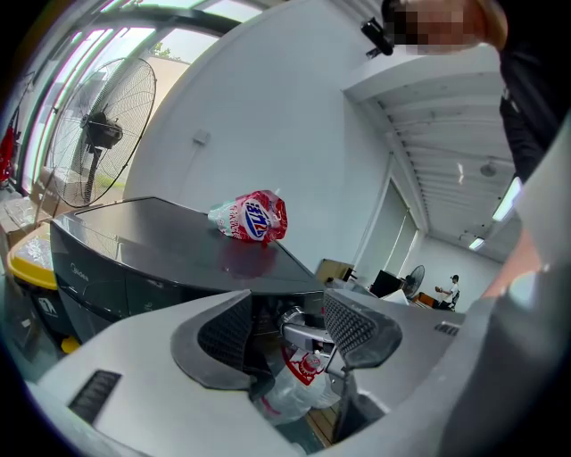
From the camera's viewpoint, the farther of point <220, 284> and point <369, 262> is point <369, 262>.
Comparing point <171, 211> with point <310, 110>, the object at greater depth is point <310, 110>.
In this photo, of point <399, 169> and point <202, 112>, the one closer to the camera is point <202, 112>.
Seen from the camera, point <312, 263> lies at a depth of 133.8 cm.
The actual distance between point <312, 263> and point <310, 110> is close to 142.1 cm.
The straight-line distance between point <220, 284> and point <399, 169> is 271.6 cm.
